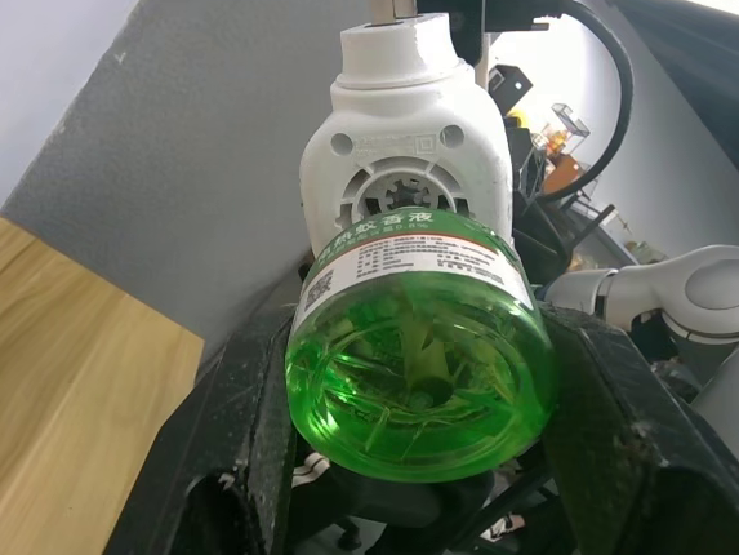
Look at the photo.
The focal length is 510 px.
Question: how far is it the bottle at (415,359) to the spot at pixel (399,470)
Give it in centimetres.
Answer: 2.2 centimetres

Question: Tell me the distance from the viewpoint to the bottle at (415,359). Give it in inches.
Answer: 3.2 inches

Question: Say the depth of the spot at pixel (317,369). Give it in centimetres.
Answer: 8.1 centimetres

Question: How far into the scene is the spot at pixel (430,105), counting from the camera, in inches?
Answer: 4.5 inches

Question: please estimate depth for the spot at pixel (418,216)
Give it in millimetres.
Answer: 92 millimetres

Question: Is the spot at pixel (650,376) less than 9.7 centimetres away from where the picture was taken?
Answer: Yes

